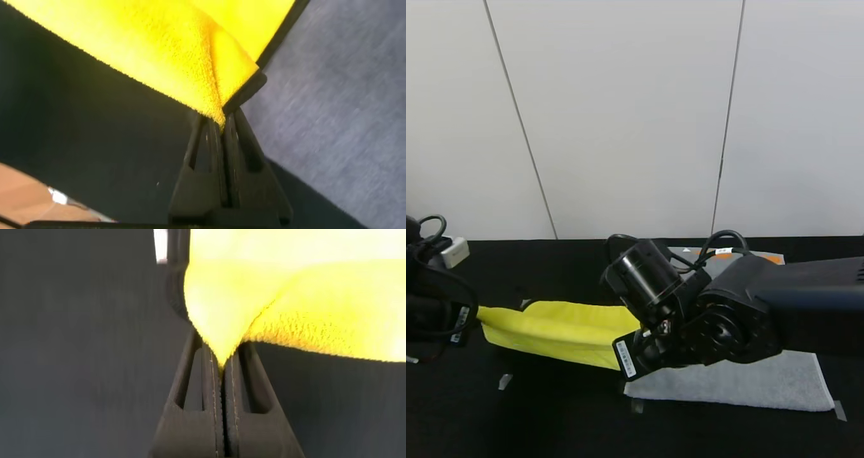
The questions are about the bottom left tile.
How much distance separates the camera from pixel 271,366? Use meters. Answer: 0.260 meters
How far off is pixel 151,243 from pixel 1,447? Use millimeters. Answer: 261 millimeters
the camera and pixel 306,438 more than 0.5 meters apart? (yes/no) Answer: No
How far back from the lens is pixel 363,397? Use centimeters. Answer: 26.5 centimeters
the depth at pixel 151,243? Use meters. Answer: 0.239 meters
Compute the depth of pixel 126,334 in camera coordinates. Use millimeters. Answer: 251 millimeters
